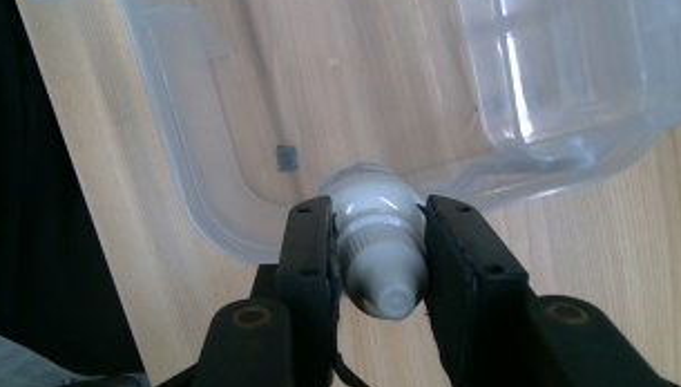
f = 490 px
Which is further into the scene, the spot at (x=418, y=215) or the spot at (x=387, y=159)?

It would be the spot at (x=387, y=159).

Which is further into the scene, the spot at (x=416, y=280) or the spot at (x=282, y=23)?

It would be the spot at (x=282, y=23).

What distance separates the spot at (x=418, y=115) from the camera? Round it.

That's 28 centimetres.

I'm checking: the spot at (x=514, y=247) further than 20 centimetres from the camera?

yes

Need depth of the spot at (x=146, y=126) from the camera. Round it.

Depth: 27 centimetres.

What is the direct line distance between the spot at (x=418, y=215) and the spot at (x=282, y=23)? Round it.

Roughly 20 centimetres in a straight line.

